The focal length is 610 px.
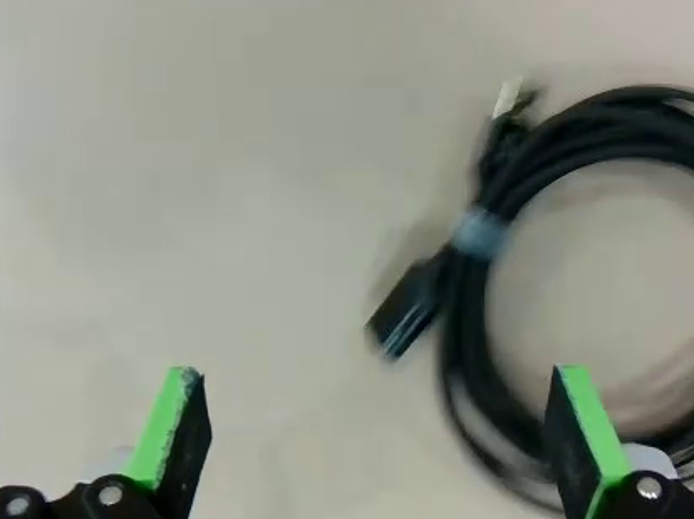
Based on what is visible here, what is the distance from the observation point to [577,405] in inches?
4.94

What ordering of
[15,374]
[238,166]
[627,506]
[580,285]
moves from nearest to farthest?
[627,506] → [580,285] → [238,166] → [15,374]

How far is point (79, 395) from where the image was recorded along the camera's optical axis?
252mm

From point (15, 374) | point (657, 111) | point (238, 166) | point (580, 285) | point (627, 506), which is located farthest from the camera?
point (15, 374)

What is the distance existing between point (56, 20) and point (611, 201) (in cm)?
23.0

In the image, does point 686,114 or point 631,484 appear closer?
point 631,484

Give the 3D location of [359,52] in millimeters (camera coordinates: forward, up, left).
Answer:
(200, 71, -4)

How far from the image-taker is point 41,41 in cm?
22.8

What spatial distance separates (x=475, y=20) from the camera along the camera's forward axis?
18.9 centimetres

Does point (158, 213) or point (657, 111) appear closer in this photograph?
point (657, 111)

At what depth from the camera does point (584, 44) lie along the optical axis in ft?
0.599

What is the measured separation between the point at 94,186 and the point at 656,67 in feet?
0.708

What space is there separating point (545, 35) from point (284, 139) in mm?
97

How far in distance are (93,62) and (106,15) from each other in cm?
2.0

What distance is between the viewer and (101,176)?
0.230 meters

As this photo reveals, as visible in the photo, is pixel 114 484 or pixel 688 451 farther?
pixel 688 451

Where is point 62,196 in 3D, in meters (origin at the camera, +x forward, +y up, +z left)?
(0.236, 0.026, 0.120)

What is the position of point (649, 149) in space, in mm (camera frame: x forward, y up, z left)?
(172, 34, -95)

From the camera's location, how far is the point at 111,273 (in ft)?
0.776

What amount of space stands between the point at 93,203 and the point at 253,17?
99 mm

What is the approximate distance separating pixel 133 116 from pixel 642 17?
191mm

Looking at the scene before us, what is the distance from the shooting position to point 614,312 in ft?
0.639

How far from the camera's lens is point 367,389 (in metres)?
0.219
